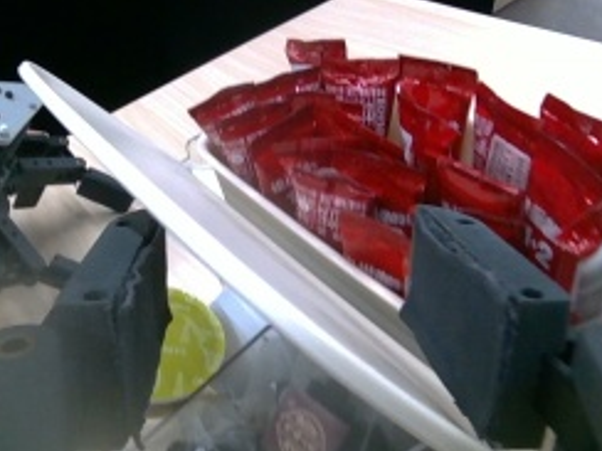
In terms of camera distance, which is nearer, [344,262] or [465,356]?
[465,356]

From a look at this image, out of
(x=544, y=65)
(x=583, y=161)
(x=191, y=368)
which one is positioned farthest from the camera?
(x=544, y=65)

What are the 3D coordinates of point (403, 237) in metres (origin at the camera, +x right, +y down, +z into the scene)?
(0.026, 0.003, 0.145)

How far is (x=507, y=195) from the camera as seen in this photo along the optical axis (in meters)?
0.141

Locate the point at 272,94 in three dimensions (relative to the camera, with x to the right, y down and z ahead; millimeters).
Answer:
(-10, -46, 186)

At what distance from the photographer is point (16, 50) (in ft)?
2.553

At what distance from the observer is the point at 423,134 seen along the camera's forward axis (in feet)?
0.535

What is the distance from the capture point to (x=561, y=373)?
0.073 meters

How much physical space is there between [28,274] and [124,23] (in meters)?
0.687

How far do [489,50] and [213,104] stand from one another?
37.7 centimetres

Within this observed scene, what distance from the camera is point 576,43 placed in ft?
1.559

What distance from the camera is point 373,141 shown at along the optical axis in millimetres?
164

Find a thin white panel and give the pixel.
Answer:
[238,252]

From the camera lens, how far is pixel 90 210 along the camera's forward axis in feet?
1.346

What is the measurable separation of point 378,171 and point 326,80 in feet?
0.175

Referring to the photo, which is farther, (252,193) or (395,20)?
(395,20)

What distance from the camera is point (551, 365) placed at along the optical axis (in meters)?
0.074

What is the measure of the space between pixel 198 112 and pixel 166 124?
0.312 m
